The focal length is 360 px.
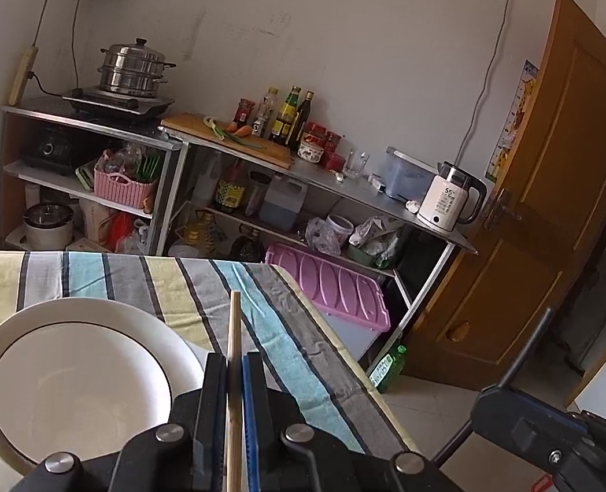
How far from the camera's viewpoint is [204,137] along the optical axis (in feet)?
3.42

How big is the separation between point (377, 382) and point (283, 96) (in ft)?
4.21

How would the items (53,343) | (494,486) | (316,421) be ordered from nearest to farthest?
(53,343)
(316,421)
(494,486)

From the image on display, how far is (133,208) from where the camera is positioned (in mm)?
1128

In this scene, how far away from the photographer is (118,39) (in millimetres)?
1234

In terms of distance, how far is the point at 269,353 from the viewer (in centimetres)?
38.4

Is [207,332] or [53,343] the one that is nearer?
[53,343]

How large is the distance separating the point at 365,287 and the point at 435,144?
29.32 inches

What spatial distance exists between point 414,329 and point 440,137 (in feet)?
2.89

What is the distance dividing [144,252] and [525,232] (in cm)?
157.0

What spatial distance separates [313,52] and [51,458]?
157.6 cm

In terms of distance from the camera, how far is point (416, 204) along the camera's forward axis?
1.31 m

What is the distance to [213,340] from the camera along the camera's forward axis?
36.3cm

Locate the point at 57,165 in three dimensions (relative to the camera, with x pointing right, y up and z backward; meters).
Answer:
(-0.923, 0.333, -1.104)

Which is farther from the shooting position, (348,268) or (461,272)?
(348,268)

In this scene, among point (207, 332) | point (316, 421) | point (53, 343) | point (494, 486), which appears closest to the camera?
point (53, 343)

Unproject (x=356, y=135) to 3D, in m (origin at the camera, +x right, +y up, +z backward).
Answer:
(0.247, 0.483, -1.506)

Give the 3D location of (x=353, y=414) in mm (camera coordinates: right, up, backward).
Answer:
(60, -178, -348)

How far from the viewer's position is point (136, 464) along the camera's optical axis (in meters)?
0.06

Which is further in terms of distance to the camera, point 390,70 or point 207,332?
point 390,70

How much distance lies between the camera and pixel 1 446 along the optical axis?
109 mm

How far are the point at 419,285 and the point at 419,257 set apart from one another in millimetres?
161

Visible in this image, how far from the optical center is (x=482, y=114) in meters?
1.49
